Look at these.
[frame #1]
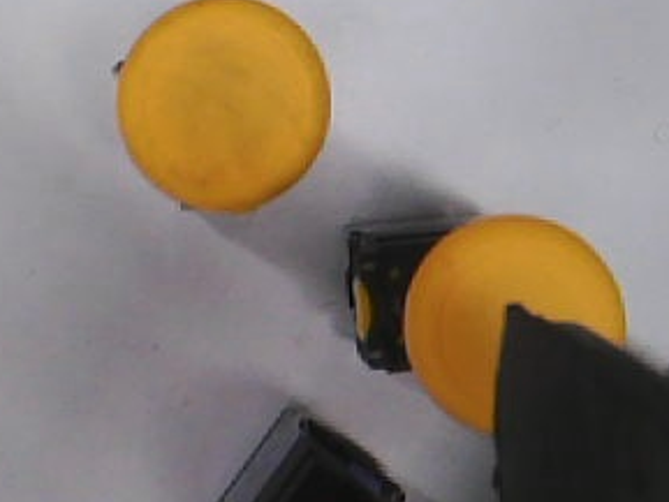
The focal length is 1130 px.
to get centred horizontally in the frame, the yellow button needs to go right.
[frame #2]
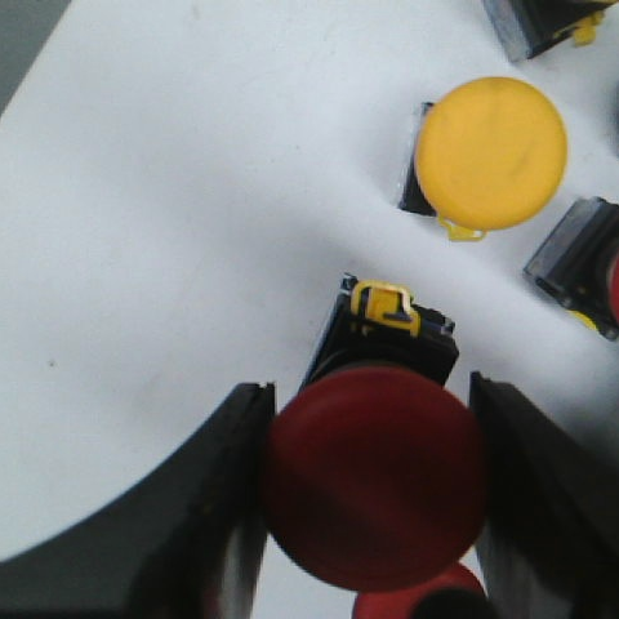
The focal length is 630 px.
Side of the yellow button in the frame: right.
